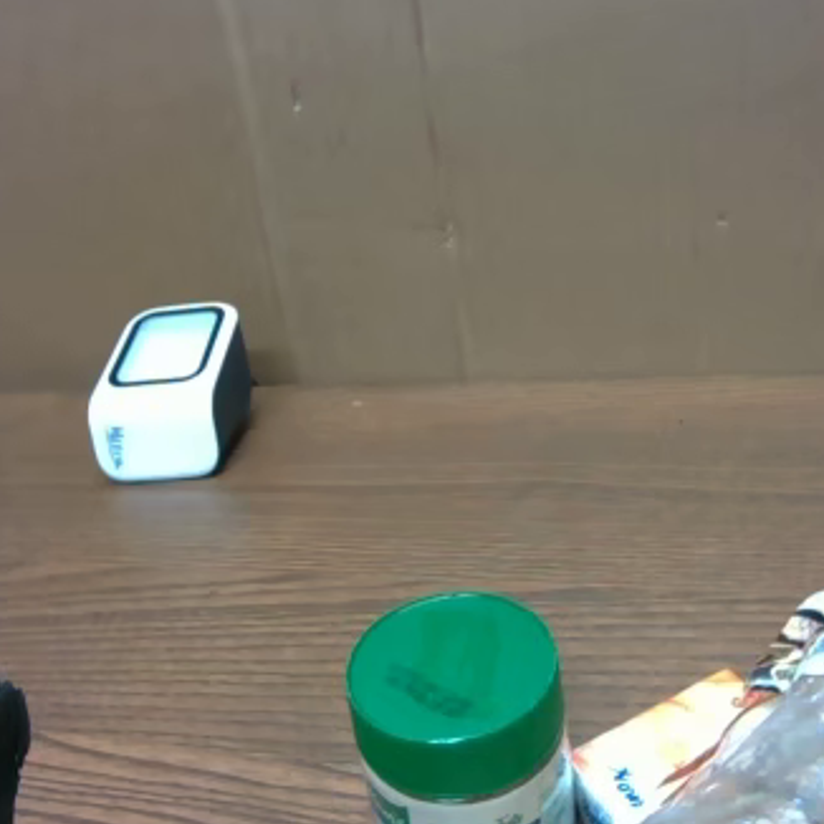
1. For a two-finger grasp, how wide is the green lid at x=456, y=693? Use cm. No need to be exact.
6
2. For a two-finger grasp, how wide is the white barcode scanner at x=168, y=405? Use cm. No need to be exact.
11
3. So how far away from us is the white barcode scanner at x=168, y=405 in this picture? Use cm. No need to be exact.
55
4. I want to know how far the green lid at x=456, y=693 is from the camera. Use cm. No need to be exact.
24
